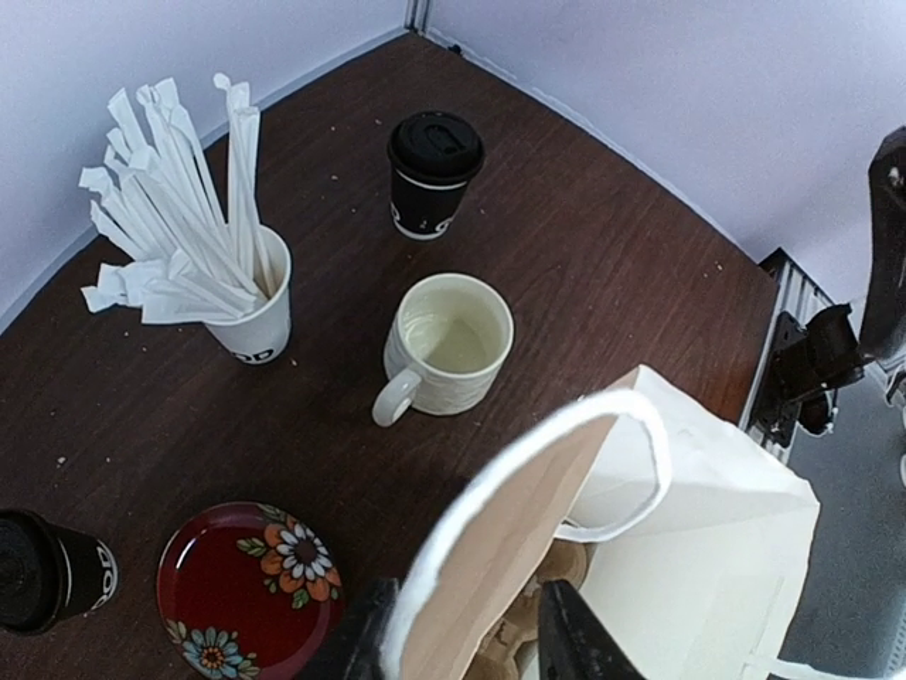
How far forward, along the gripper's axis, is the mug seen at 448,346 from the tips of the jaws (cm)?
34.1 centimetres
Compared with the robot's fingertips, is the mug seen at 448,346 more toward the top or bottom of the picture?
top
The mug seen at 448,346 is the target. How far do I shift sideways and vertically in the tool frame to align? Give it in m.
0.021 metres left and 0.088 metres down
